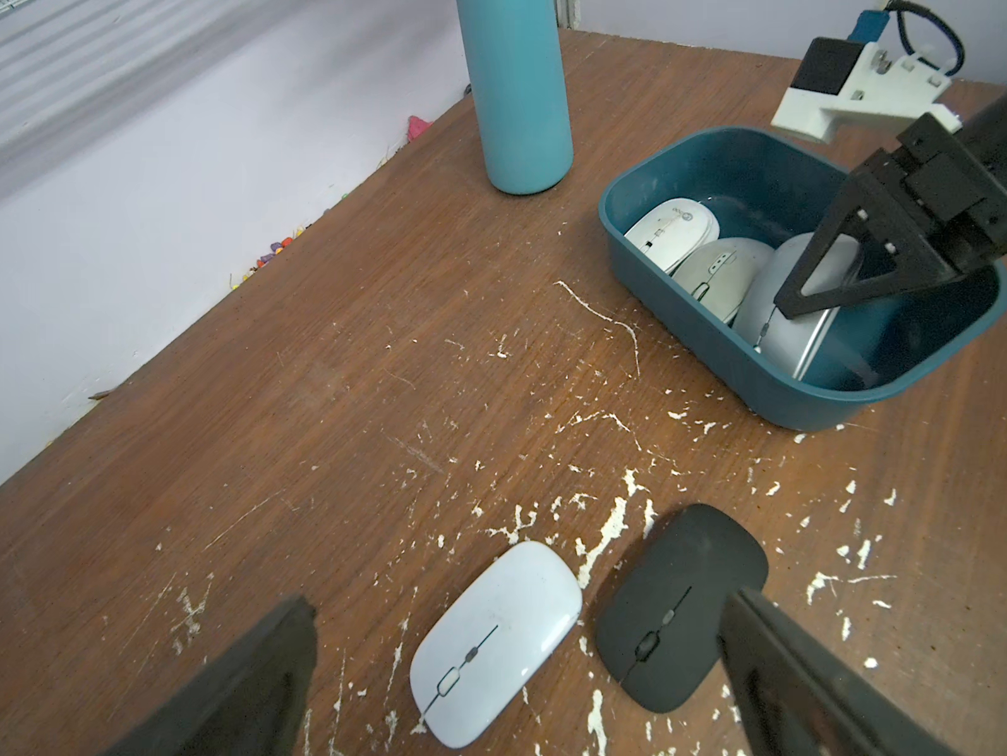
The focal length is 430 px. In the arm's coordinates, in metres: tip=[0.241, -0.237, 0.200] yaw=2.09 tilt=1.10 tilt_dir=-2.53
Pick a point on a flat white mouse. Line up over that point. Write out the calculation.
Flat white mouse: pixel (496, 640)
Where the gripper would land: (569, 664)
Gap right in the image ~ -0.038 m
Gap up in the image ~ 0.010 m
Image right, in the arm's axes = (cos(yaw), sin(yaw)) = (cos(2.09), sin(2.09)) = (-0.496, 0.868)
Image up, in the arm's axes = (-sin(yaw), cos(yaw)) = (-0.868, -0.496)
Move = gap right * image right + gap up * image up = -0.038 * (-0.496, 0.868) + 0.010 * (-0.868, -0.496) = (0.010, -0.038) m
Target = tip + move = (0.241, -0.237) + (0.010, -0.038) = (0.251, -0.275) m
Length of the move = sqrt(0.010**2 + (-0.038)**2) = 0.039 m
Lined up to begin with (within 0.02 m)? 0.039 >= 0.02, so no
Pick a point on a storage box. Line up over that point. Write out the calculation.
Storage box: pixel (752, 394)
Where the gripper would land: (569, 664)
Gap right in the image ~ 0.134 m
Gap up in the image ~ 0.139 m
Image right, in the arm's axes = (cos(yaw), sin(yaw)) = (cos(2.09), sin(2.09)) = (-0.496, 0.868)
Image up, in the arm's axes = (-sin(yaw), cos(yaw)) = (-0.868, -0.496)
Move = gap right * image right + gap up * image up = 0.134 * (-0.496, 0.868) + 0.139 * (-0.868, -0.496) = (-0.187, 0.047) m
Target = tip + move = (0.241, -0.237) + (-0.187, 0.047) = (0.054, -0.190) m
Length of the move = sqrt((-0.187)**2 + 0.047**2) = 0.193 m
Lined up to begin with (within 0.02 m)? 0.193 >= 0.02, so no
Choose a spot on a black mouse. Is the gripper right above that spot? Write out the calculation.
Black mouse: pixel (679, 598)
Where the gripper would land: (569, 664)
Gap right in the image ~ 0.065 m
Gap up in the image ~ 0.027 m
Image right, in the arm's axes = (cos(yaw), sin(yaw)) = (cos(2.09), sin(2.09)) = (-0.496, 0.868)
Image up, in the arm's axes = (-sin(yaw), cos(yaw)) = (-0.868, -0.496)
Move = gap right * image right + gap up * image up = 0.065 * (-0.496, 0.868) + 0.027 * (-0.868, -0.496) = (-0.056, 0.043) m
Target = tip + move = (0.241, -0.237) + (-0.056, 0.043) = (0.185, -0.194) m
Length of the move = sqrt((-0.056)**2 + 0.043**2) = 0.071 m
Lined up (within 0.02 m)? 0.071 >= 0.02, so no
